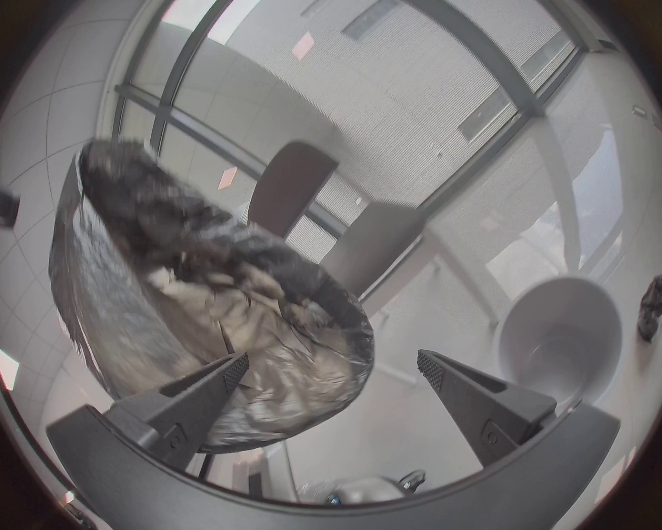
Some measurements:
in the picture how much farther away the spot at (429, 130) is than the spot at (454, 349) 0.321 m
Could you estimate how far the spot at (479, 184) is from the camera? 0.723 m
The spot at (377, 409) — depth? 0.534 m
